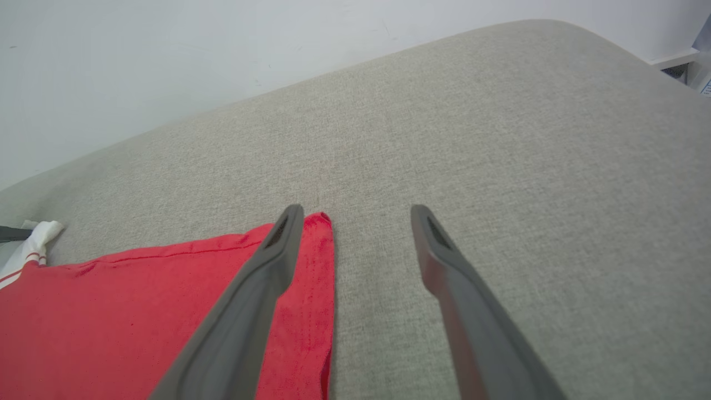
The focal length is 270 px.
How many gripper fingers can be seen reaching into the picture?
Two gripper fingers can be seen.
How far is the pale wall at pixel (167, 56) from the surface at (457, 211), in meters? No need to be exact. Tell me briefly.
Looks like 0.59 m.
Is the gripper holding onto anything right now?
No, its fingers are apart with nothing held between them.
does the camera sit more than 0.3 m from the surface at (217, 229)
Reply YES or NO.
NO.
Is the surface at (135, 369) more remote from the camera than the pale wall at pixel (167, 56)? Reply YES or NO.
NO.
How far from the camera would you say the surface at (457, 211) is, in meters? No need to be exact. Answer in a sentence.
That's 0.17 m.
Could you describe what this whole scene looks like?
A grey, textured fabric-like surface with a rounded corner stretches across the view, with a pale, plain surface behind it. A piece of red cloth lies at the lower left, with something white beside it at the left edge. Two dark gripper fingers reach in from the bottom.
